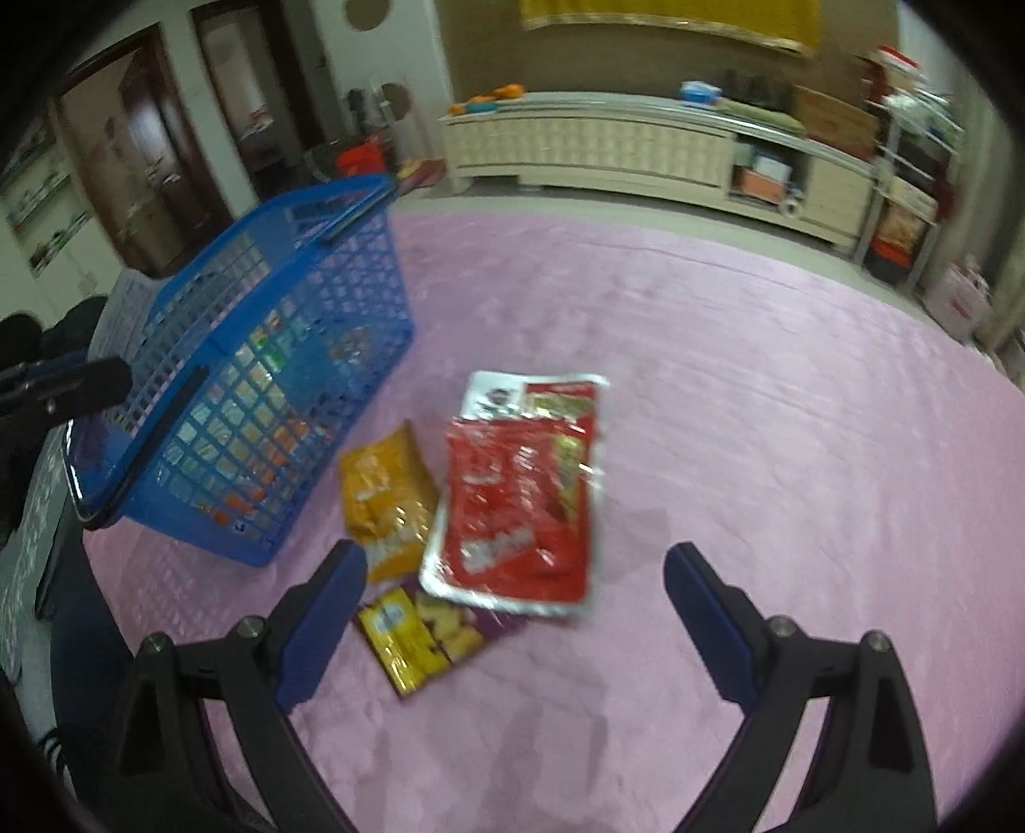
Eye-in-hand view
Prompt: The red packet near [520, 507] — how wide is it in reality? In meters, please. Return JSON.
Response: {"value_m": 0.07}

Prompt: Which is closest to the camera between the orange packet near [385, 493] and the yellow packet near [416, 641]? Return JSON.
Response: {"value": "yellow packet"}

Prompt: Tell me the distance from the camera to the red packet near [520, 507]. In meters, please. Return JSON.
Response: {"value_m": 0.18}

